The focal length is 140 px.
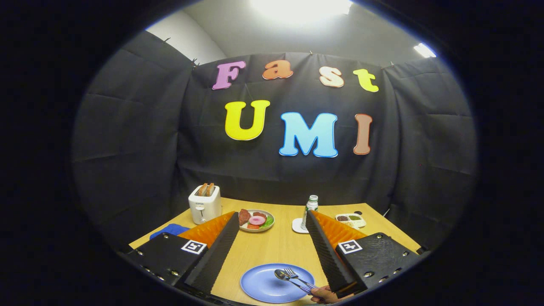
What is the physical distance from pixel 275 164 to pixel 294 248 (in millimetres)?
576

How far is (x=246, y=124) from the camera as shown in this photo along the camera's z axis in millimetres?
895

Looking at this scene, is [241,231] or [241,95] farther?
[241,95]

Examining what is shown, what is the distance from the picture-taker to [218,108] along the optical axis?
0.928m

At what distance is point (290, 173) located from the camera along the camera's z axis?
862 mm

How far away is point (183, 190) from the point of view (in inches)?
39.41

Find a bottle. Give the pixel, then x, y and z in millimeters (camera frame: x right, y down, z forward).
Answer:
[313, 202], at (157, 211, 544)

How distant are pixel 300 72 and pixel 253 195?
1072mm

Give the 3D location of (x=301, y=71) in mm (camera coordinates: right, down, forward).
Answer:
(189, -736, 823)

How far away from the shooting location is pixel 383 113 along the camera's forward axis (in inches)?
28.35

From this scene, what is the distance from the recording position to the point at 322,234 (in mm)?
93

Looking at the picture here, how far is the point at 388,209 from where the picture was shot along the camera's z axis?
2.332ft

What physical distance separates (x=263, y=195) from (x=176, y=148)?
0.858 metres

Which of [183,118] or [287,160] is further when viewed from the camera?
[183,118]

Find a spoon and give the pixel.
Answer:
(284, 276)

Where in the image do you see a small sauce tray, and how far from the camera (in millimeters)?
(351, 219), 599 millimeters

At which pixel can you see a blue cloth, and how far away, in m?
(170, 230), 0.339 m

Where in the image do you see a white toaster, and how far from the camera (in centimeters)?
[205,205], 50.5 centimeters

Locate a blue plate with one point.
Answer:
[263, 284]

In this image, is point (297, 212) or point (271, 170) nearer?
point (297, 212)

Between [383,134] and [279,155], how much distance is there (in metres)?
0.744

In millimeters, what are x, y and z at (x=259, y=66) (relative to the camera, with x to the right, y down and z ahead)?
(-128, -845, 874)

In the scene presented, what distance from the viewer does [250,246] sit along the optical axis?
1.424 feet
